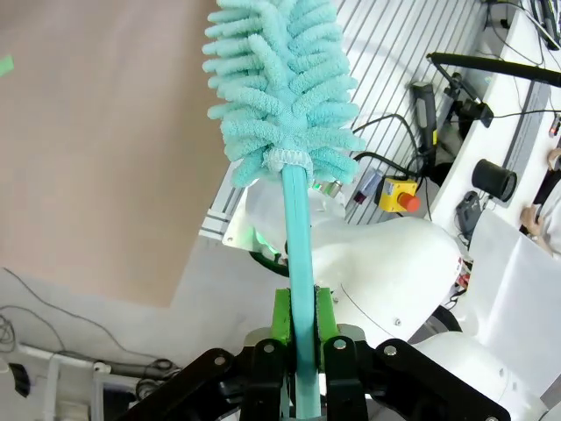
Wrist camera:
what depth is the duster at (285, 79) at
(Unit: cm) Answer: about 12.1 centimeters
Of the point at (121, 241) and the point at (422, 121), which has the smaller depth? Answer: the point at (121, 241)
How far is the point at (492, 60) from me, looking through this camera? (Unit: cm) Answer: about 39.4 centimeters
